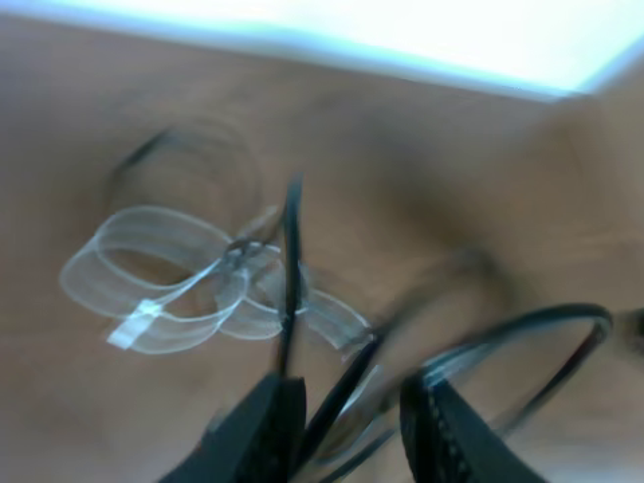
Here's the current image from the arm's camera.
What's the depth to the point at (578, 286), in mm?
about 651 millimetres

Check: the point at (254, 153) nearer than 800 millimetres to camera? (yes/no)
yes

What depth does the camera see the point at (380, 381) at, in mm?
about 432 millimetres

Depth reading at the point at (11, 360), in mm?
about 313 millimetres

